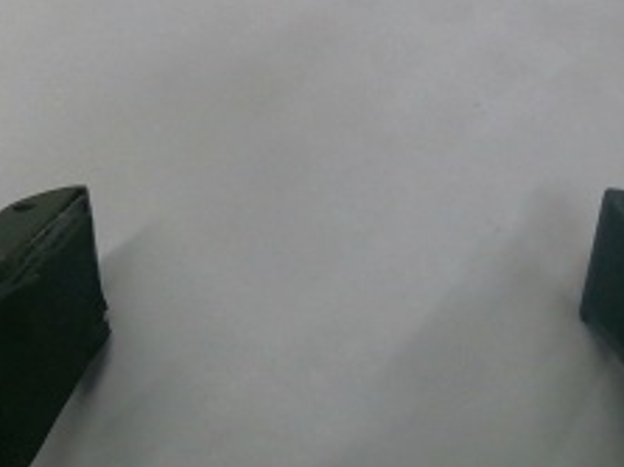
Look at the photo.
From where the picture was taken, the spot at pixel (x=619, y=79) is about 12.5 centimetres away.
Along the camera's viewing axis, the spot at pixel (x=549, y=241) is 11.0 centimetres out.
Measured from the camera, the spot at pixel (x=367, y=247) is 10.9 centimetres away.
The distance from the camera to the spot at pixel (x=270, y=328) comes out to 10.2 centimetres.
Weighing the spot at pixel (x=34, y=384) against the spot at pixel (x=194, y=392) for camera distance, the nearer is the spot at pixel (x=34, y=384).
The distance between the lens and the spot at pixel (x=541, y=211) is 11.2 centimetres.
